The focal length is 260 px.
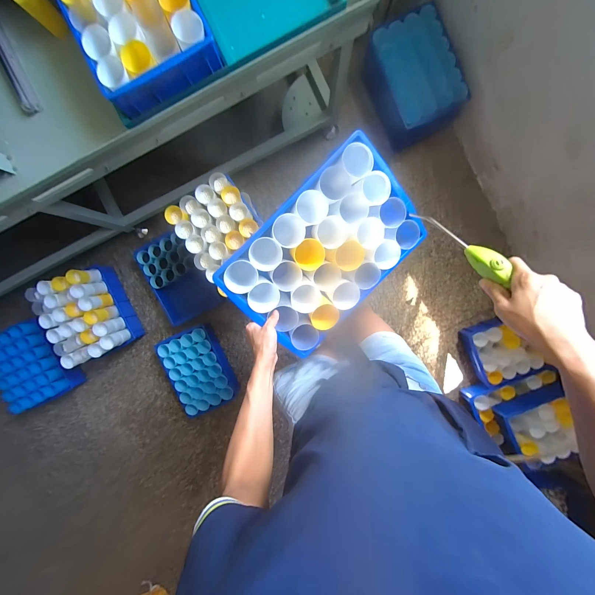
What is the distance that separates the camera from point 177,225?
2.871 feet

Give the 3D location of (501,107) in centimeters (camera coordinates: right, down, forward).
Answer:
(75.5, -70.3, 96.6)

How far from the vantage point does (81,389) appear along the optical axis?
4.252ft

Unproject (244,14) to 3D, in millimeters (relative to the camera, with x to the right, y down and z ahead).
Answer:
(-124, -669, 619)

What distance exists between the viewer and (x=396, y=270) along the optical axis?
1253mm

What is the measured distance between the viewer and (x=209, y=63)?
0.59 meters

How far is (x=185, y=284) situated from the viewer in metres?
1.23

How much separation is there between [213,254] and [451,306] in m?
1.10

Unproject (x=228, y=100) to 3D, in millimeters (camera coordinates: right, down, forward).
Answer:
(-185, -529, 703)

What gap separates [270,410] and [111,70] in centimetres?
77.7

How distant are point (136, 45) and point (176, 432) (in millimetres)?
1457

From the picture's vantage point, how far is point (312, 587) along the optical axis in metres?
0.17

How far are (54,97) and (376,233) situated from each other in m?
0.94

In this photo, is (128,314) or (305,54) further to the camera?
(128,314)

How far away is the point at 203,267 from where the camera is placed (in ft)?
3.00

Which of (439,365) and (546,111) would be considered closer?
(546,111)

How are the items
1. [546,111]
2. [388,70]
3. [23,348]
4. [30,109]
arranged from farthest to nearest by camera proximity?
[23,348], [388,70], [546,111], [30,109]

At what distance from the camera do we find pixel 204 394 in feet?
3.91

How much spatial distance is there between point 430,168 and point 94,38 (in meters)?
1.22

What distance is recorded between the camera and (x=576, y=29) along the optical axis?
2.298 feet

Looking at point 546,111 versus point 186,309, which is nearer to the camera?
point 546,111

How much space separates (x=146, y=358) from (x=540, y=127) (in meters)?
1.86

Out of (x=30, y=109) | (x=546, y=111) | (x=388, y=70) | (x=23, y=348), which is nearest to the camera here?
(x=30, y=109)
